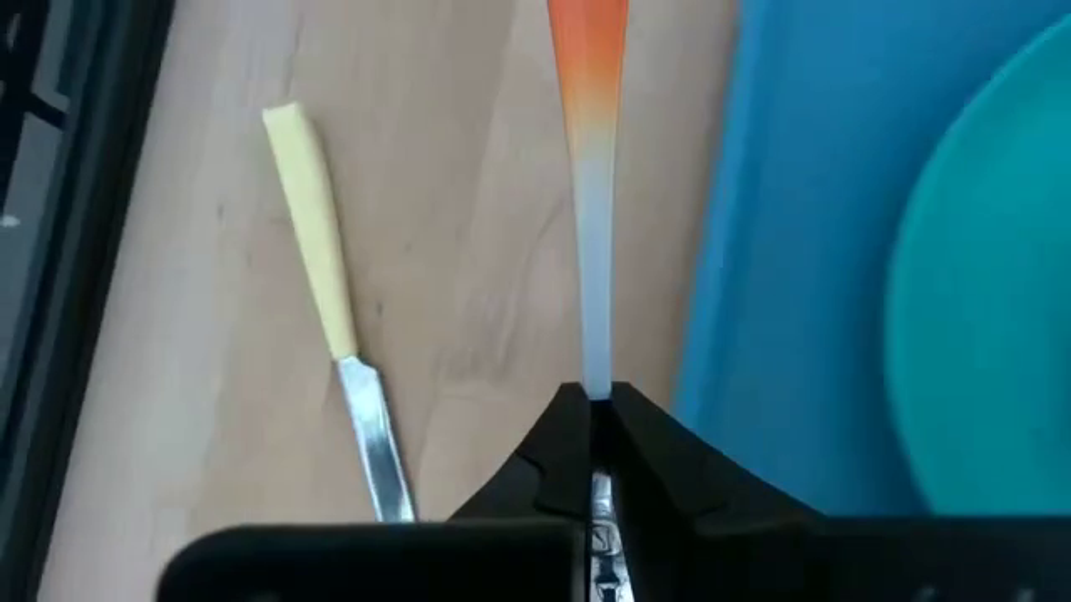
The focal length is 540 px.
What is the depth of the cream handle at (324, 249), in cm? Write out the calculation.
True size ~ 11.2 cm
Opposite edges: (284, 106), (354, 354)
Size in the image = sqrt((354 - 284)**2 + (354 - 106)**2) = 258 px
Depth = focal length * true size / size in the image = 540 * 11.2 / 258 = 23.4 cm
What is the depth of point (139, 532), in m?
0.235
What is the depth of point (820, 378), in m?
0.207
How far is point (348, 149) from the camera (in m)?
0.234
